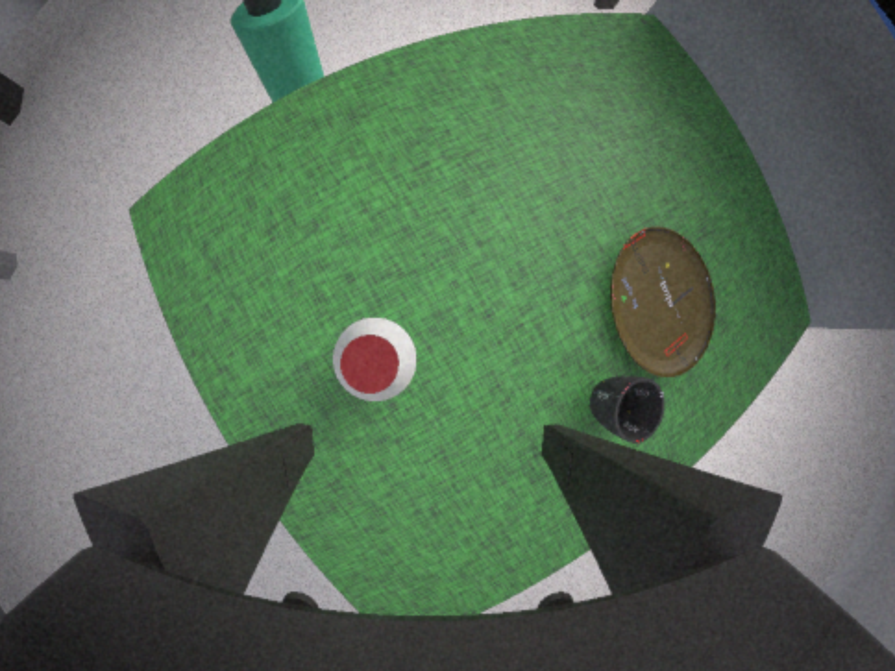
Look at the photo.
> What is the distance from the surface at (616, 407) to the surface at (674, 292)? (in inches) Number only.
6.3
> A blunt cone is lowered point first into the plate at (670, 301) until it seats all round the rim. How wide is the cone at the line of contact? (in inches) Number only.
5.9
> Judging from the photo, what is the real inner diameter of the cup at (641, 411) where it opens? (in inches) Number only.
1.9
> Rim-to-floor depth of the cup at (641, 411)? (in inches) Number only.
2.0
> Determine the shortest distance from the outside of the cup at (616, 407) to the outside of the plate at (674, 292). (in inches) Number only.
0.8
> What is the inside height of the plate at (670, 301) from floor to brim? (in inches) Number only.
0.4
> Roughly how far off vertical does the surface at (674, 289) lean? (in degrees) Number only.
90
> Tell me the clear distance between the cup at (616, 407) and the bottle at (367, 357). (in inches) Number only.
6.3
